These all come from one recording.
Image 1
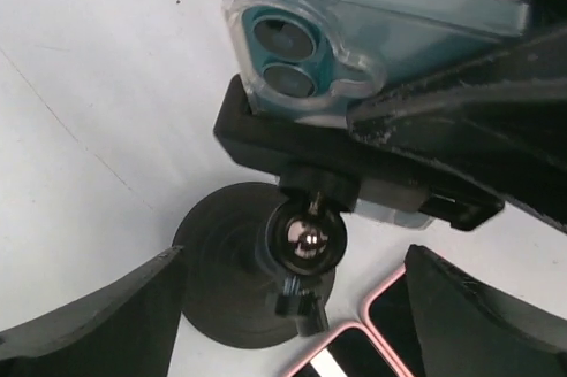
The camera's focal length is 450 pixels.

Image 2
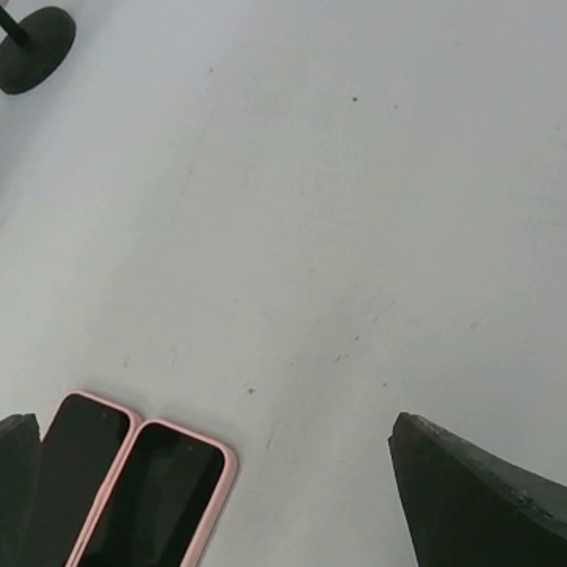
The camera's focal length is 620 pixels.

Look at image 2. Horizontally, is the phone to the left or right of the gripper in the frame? left
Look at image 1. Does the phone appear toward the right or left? right
